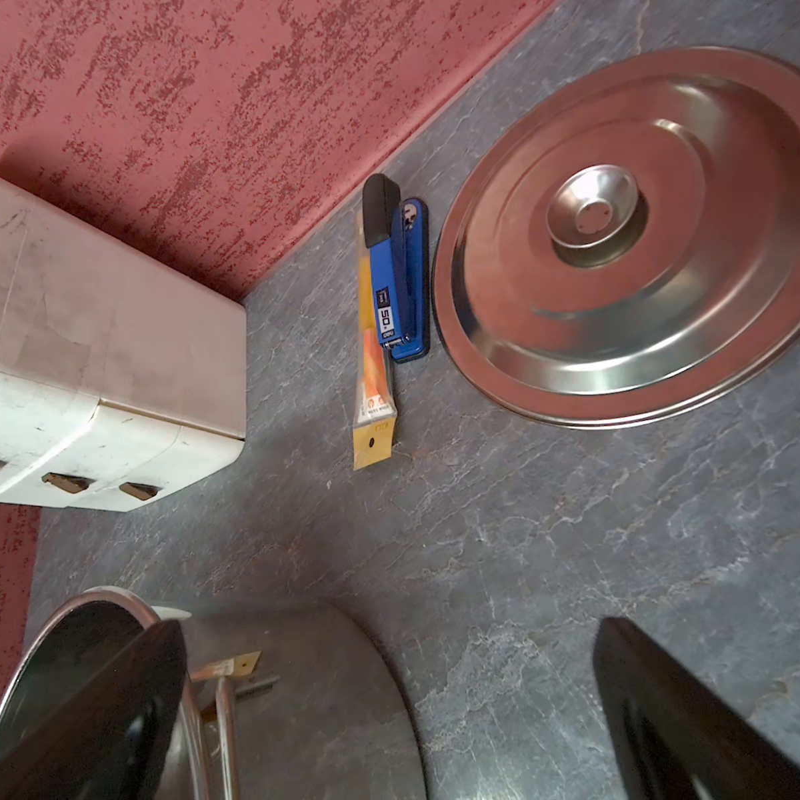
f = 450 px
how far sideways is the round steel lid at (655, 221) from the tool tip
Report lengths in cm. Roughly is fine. 17 centimetres right, roughly.
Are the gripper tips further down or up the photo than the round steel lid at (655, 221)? In the photo, the gripper tips appear further down.
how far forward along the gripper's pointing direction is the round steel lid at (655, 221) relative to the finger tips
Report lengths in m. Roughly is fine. About 0.24 metres.
